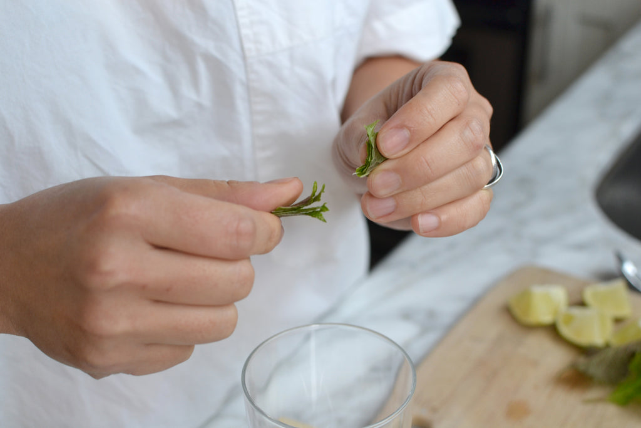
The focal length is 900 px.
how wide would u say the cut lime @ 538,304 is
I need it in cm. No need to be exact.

2cm

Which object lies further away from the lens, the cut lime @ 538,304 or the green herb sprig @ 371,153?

the cut lime

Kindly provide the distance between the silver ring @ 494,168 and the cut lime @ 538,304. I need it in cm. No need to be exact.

11cm

